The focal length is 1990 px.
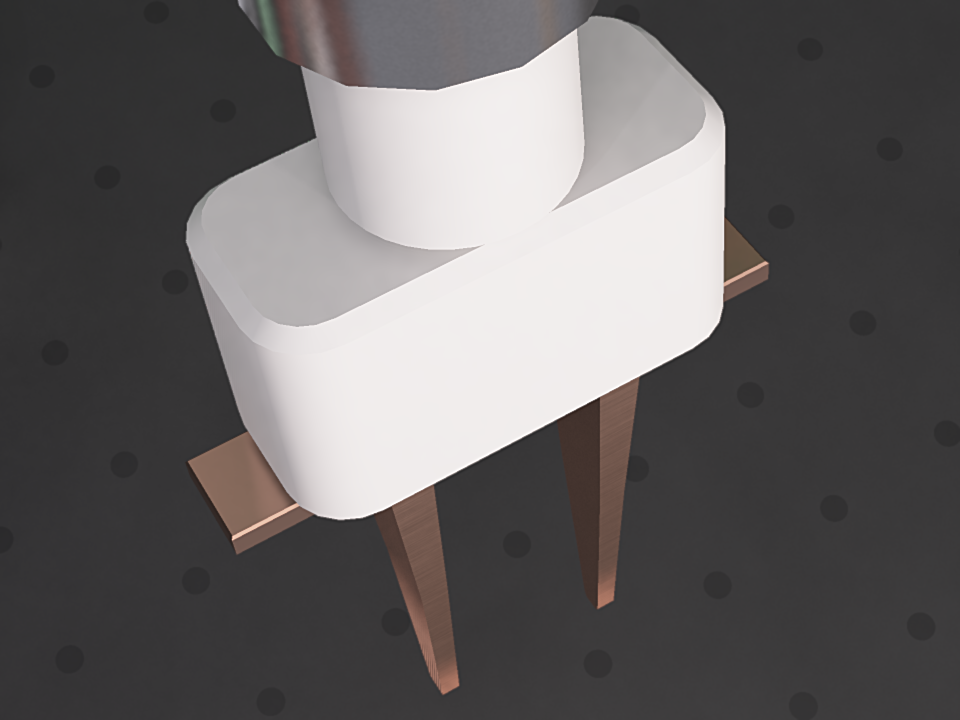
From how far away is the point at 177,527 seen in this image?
2.200 ft

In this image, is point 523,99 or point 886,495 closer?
point 523,99

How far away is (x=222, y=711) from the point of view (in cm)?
65.0

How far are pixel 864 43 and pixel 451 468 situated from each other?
1.328ft

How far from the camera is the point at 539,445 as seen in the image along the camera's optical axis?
68.0 centimetres

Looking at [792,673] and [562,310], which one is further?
[792,673]

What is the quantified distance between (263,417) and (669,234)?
82mm

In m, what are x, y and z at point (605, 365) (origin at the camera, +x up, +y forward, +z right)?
(-0.001, 0.383, 0.024)

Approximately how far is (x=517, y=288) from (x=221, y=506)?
0.255ft

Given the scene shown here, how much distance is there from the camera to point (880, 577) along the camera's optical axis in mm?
664

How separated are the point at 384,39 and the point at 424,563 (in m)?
0.160

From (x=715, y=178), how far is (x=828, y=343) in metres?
0.339

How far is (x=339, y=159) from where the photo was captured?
1.097ft

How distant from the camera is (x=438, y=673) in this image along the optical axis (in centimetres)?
47.1

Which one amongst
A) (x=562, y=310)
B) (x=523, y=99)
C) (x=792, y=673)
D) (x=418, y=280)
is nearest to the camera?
(x=523, y=99)

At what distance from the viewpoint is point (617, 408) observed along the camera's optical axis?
0.419 m

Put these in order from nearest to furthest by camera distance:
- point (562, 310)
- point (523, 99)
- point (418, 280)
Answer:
point (523, 99), point (418, 280), point (562, 310)

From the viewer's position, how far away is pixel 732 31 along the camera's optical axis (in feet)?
2.404

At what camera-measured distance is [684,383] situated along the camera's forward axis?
2.255 ft

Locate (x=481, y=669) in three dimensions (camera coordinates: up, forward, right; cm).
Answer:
(-10.2, 65.4, 0.0)

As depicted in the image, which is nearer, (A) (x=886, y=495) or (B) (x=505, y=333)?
(B) (x=505, y=333)

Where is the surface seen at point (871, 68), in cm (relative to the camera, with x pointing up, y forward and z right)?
(10.7, 72.8, 14.3)
